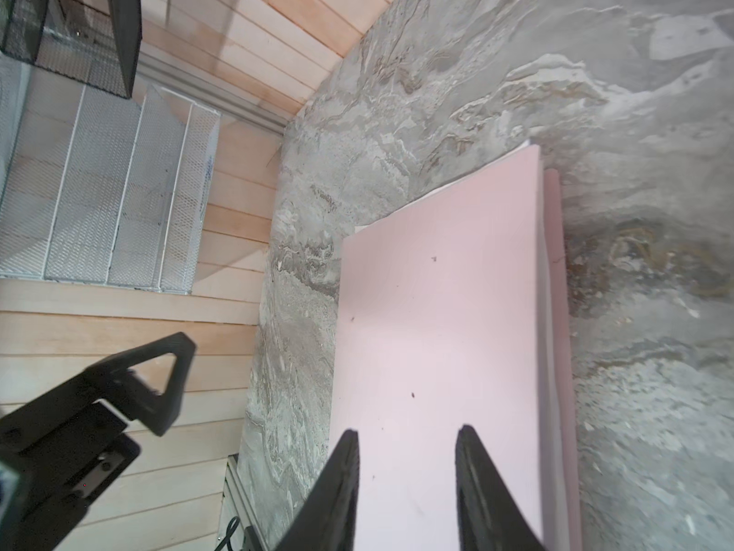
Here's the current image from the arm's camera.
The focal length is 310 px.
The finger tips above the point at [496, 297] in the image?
No

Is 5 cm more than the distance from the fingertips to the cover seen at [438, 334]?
No

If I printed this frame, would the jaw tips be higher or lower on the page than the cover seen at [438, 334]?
Lower

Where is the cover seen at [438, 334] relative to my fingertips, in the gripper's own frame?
2.7 cm to the right / 3.9 cm down / 10.2 cm forward

